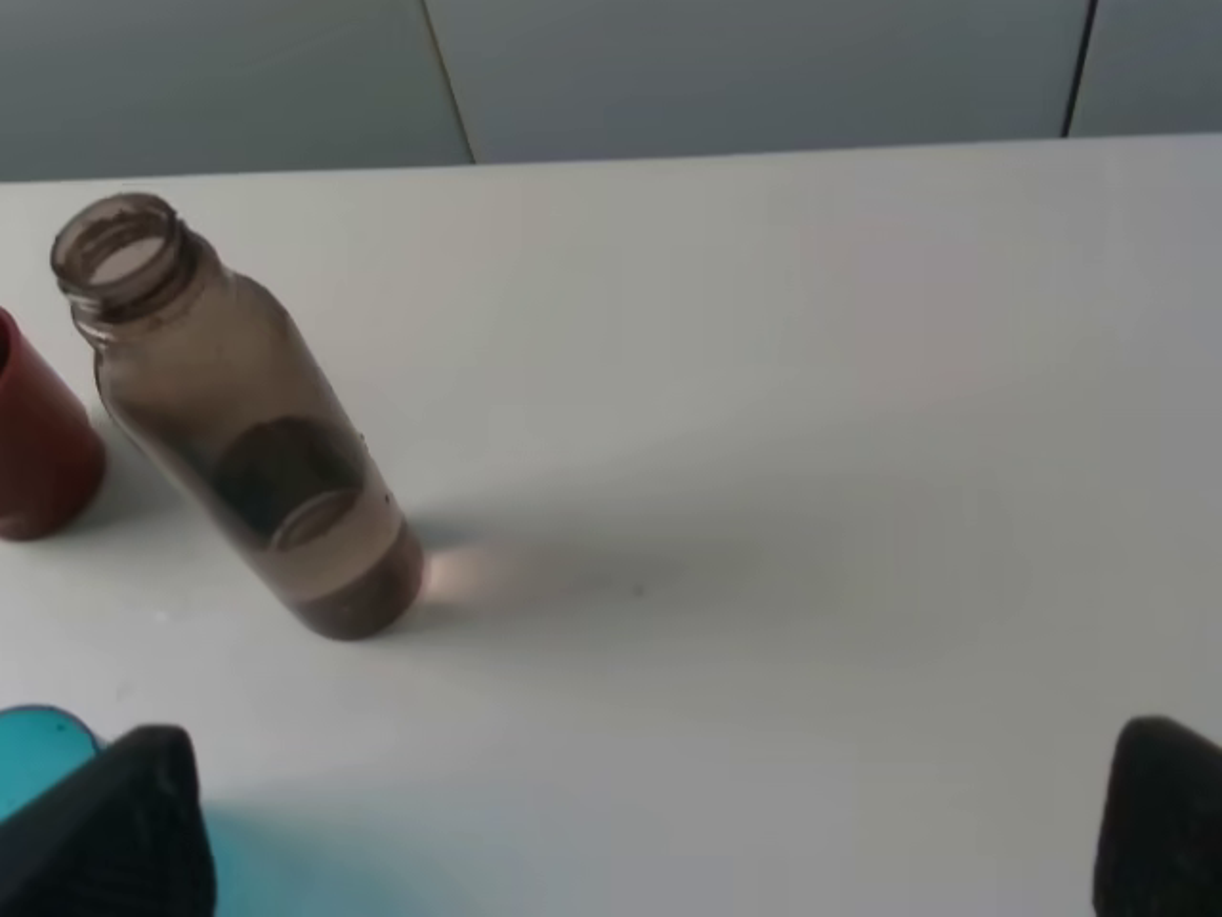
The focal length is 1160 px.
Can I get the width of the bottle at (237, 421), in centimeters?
Approximately 6.4 centimeters.

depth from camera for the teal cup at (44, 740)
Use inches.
Approximately 16.1 inches.

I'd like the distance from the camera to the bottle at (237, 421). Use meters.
Approximately 0.382 meters.

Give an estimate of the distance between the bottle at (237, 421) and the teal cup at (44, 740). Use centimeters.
Approximately 13.7 centimeters.

